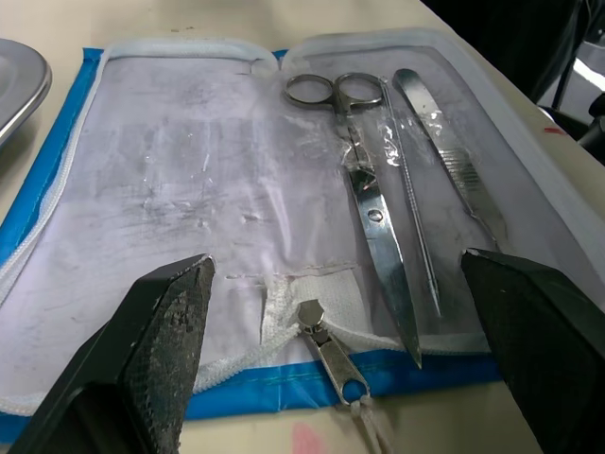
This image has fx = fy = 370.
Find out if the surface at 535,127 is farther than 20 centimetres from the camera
no
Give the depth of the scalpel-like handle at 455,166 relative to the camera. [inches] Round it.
around 5 inches
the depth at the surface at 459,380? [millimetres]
around 84 millimetres
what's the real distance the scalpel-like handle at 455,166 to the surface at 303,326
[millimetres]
around 78 millimetres
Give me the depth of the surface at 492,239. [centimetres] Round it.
around 11 centimetres
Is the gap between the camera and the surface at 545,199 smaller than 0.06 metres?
no
